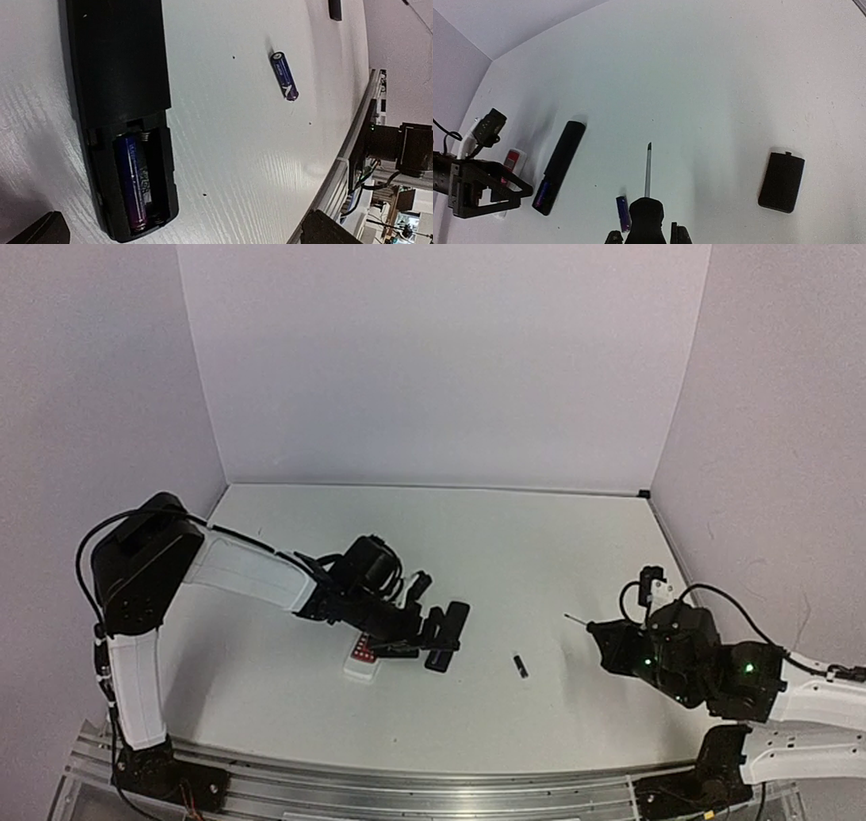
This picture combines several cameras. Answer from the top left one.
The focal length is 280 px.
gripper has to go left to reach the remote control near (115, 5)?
yep
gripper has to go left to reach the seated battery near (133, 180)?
yep
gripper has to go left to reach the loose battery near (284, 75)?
nope
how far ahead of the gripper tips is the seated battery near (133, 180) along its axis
2.0 centimeters
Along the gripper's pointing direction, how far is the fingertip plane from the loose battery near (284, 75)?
12.1 centimeters
